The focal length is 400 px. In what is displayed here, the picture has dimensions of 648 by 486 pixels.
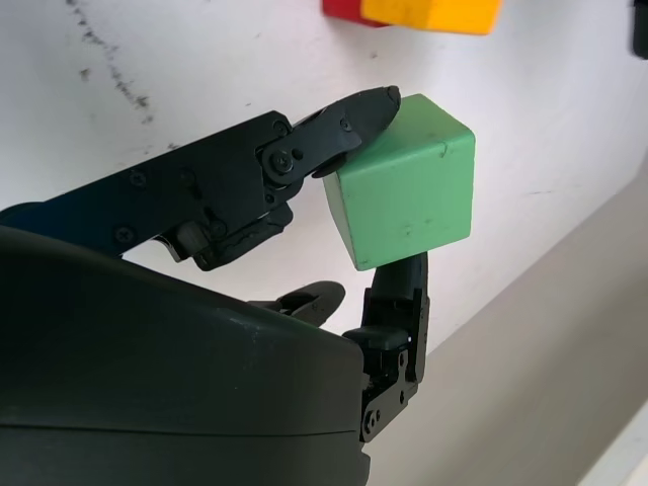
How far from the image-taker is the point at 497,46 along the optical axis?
371 mm

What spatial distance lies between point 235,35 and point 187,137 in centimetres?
6.4

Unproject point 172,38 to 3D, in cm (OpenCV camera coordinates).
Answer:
(-8.3, -10.7, 20.6)

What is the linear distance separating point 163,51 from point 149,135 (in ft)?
0.151

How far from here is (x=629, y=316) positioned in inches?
38.39

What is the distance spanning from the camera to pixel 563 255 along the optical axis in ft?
3.534

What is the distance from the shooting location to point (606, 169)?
0.796 m

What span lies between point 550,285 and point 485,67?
0.811m

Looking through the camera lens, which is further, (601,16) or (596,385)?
(596,385)

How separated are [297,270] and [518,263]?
1.848 feet

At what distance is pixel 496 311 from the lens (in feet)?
2.739

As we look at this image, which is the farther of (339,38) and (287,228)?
(287,228)

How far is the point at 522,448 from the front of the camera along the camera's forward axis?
30.78 inches

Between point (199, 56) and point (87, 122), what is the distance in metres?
0.068

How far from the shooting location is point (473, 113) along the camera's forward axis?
407 mm

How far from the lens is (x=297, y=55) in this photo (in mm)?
252

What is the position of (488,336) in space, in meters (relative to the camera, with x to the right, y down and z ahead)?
(0.340, 0.202, 0.865)

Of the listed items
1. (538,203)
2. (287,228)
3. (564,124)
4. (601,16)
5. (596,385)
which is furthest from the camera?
(596,385)

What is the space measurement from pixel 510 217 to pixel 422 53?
381mm

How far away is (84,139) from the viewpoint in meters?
0.206

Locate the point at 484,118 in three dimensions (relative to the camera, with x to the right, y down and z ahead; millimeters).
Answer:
(163, -134, 424)

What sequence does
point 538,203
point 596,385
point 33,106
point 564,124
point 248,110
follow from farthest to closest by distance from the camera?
point 596,385
point 538,203
point 564,124
point 248,110
point 33,106

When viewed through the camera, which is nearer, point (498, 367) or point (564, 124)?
point (564, 124)
